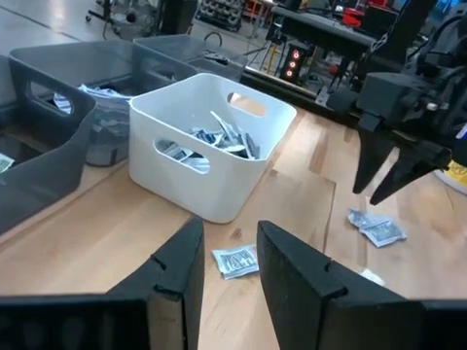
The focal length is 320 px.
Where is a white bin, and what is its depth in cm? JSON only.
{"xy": [168, 111], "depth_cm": 37.5}
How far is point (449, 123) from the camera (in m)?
0.287
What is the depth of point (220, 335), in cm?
21.8
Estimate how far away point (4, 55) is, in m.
0.317
